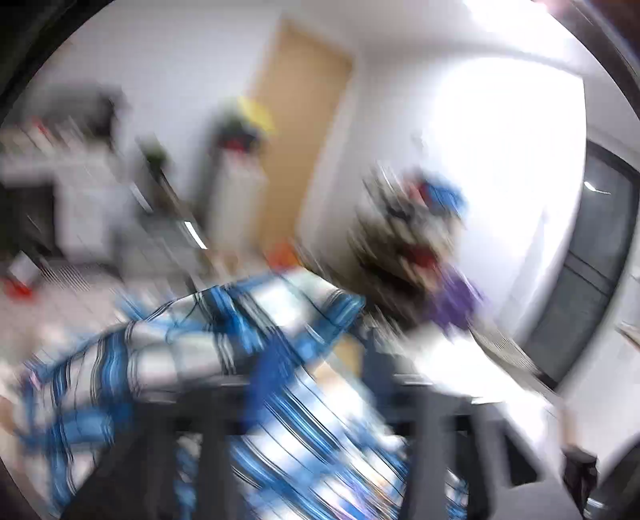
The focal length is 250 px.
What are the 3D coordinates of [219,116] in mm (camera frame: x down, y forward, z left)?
(-1116, 1390, 737)

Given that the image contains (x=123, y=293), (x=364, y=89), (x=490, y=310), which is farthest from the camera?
(x=364, y=89)

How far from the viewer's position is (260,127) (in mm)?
1337

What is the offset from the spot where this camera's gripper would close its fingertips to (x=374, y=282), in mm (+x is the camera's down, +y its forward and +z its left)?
(18, 1419, -320)

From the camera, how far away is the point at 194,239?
1.137m

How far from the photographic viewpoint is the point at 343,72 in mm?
1755

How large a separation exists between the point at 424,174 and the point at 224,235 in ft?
4.475

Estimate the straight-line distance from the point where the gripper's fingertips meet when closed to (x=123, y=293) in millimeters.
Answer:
1286

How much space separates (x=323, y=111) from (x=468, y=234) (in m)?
1.575

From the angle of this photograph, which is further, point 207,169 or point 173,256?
point 207,169

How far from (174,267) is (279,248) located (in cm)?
120.5

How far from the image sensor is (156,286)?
3.578ft

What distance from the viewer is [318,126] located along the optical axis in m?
1.901

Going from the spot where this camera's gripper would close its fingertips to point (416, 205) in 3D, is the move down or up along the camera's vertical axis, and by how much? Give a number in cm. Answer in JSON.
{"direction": "up", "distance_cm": 41.5}

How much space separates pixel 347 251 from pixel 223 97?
1550 millimetres

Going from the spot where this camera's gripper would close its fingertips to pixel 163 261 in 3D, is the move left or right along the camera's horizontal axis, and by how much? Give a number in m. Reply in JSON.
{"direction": "left", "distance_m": 0.804}

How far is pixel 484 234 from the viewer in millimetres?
1228

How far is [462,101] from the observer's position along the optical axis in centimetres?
120.5

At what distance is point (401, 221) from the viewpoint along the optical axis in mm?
1332

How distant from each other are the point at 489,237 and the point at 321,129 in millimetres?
1620

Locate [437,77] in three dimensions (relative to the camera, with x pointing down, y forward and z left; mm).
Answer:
(-1500, 1294, -868)

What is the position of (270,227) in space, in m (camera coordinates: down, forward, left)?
(-0.401, 2.098, 0.464)

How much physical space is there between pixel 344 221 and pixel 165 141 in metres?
1.527

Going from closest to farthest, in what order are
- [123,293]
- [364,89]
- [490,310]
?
[123,293] < [490,310] < [364,89]

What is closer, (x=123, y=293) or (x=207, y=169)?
(x=123, y=293)

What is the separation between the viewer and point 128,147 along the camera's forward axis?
107.6 cm
